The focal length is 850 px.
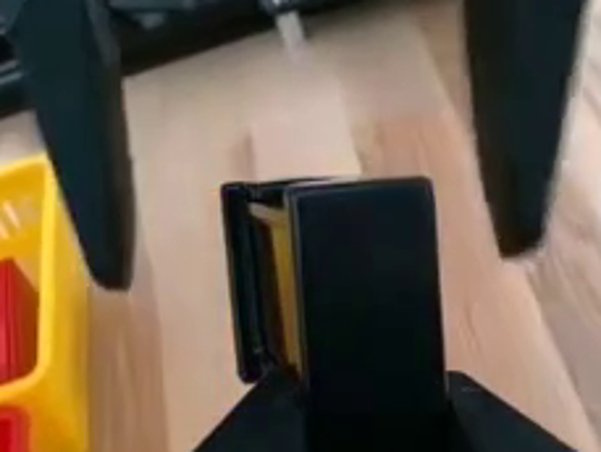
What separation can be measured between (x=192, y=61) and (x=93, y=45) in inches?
13.27

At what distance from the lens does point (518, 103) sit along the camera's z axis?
118 millimetres

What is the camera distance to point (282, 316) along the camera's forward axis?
0.341 feet

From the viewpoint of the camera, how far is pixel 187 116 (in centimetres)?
41.5

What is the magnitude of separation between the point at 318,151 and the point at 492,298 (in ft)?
0.374

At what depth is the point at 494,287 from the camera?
29.2cm

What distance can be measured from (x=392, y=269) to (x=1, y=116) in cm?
41.4

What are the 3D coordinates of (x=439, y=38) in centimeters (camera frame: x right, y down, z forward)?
(6.5, -8.7, 40.2)

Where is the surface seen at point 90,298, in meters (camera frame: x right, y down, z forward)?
(-0.085, 0.029, 0.344)

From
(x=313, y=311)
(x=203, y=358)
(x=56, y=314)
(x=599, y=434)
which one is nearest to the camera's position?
(x=313, y=311)

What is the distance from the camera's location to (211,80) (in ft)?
1.416

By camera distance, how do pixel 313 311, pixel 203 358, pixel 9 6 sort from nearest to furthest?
1. pixel 313 311
2. pixel 9 6
3. pixel 203 358

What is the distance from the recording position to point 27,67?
0.116 metres

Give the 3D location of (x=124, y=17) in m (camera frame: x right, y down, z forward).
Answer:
(-0.091, -0.107, 0.444)

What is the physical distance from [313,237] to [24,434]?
17.3cm

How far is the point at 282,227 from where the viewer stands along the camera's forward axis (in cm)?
9.4

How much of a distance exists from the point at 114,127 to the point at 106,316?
0.226 m

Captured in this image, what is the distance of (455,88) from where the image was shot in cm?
37.4

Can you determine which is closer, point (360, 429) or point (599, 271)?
point (360, 429)

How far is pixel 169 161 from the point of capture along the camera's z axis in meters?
0.394

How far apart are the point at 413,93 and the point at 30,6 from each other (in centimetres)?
27.8

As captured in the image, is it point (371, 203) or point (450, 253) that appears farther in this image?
point (450, 253)

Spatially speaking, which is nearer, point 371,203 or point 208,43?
point 371,203
